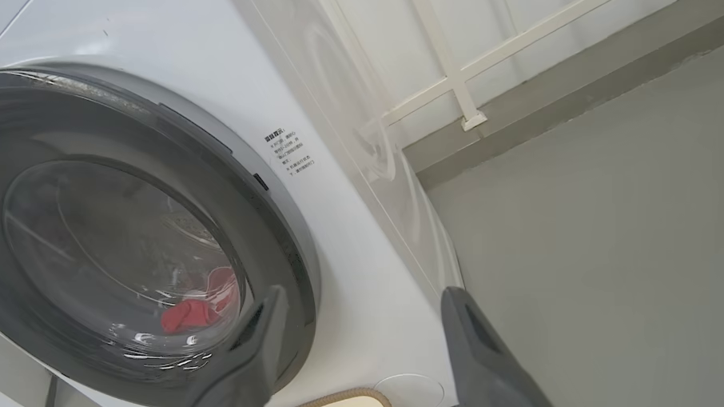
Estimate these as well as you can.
Work out how far the point at (566, 85) is from the camera's viewpoint. No need to be exact. Answer: Roughly 119 centimetres from the viewpoint.
nearer the camera? the point at (593, 400) or the point at (409, 29) Answer: The point at (593, 400) is the nearer one.
what is distance between the point at (593, 400) and the point at (127, 305)
No need to be exact. Answer: Close to 70 centimetres.
Compute the depth of the point at (653, 264) in camera coordinates. No need to be exact. Answer: It's 64 centimetres away.
Estimate the true distance between the point at (566, 85) and the point at (653, 264). No need to be exact. Answer: The distance is about 71 centimetres.
